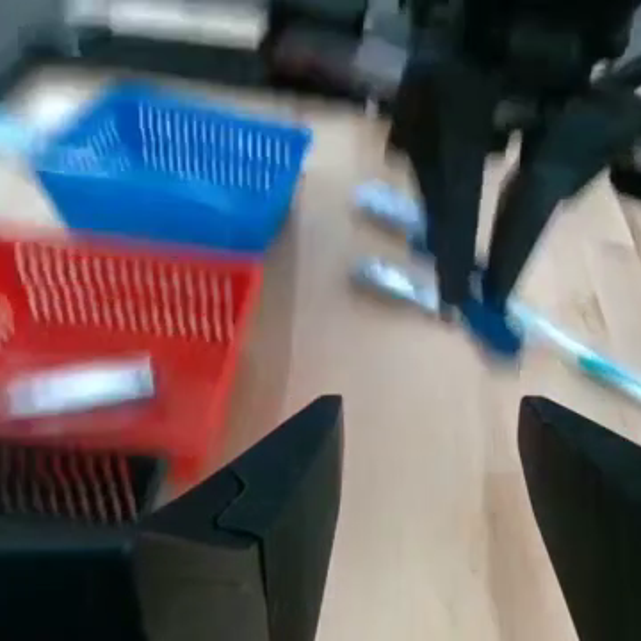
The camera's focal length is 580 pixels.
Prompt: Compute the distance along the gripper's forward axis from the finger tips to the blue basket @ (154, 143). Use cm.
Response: 35.1

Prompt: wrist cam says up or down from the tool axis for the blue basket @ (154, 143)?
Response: up

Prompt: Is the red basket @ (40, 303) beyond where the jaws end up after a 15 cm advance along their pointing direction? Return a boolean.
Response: true

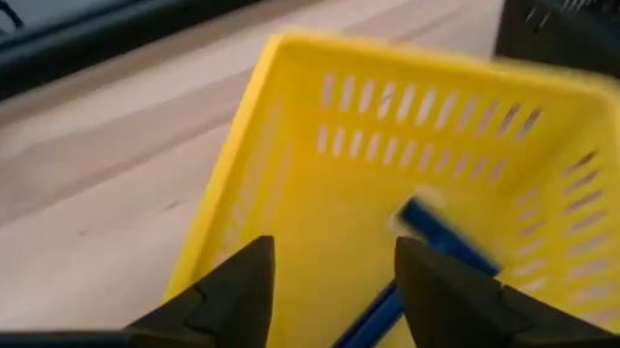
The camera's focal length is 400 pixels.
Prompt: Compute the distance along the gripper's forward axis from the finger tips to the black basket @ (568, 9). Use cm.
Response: 6.5

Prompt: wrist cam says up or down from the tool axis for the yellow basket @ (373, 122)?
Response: up

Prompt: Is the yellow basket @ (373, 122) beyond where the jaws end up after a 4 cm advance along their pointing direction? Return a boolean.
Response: true

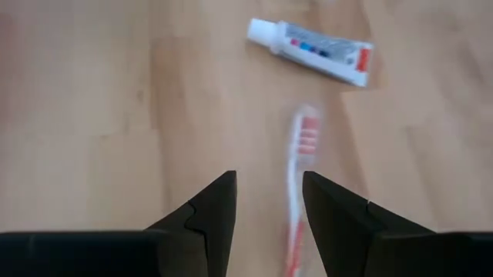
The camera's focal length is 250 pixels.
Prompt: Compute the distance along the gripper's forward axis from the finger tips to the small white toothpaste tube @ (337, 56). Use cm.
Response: 10.5

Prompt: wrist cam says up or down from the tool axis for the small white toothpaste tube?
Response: up

